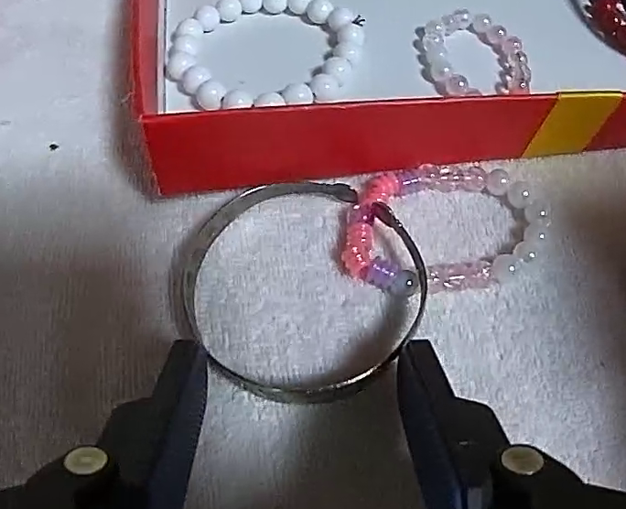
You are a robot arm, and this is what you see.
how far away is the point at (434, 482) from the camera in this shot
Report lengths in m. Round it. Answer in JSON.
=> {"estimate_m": 0.09}
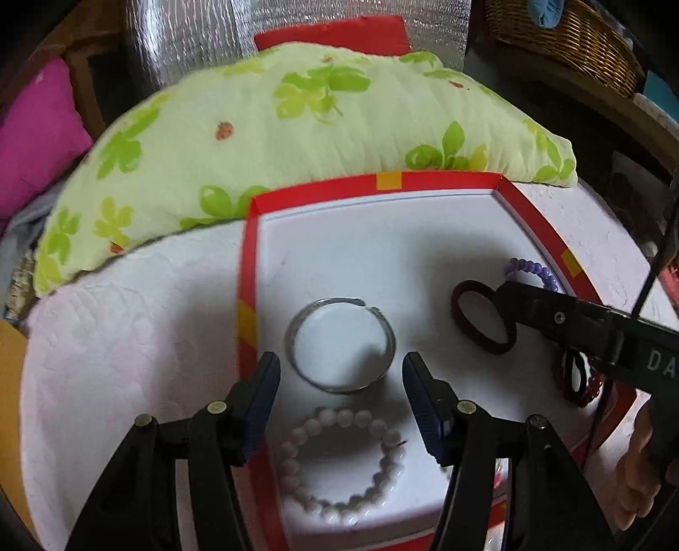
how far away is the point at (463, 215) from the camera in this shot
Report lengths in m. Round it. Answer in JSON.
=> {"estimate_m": 0.22}
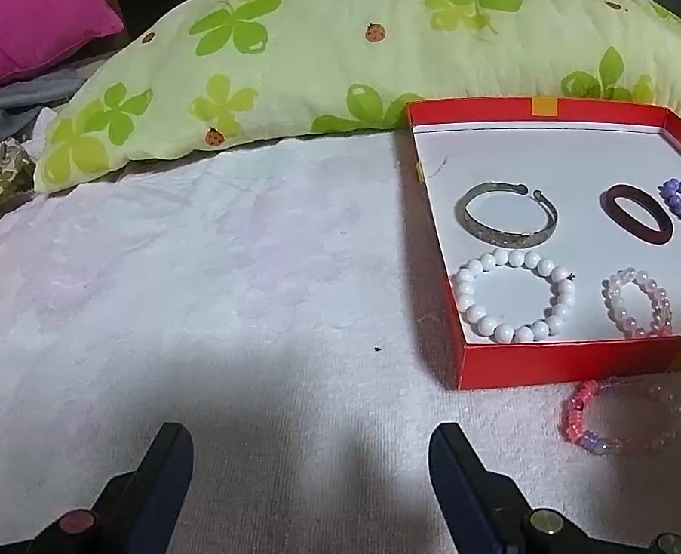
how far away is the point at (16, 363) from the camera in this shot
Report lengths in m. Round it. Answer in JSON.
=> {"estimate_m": 0.25}
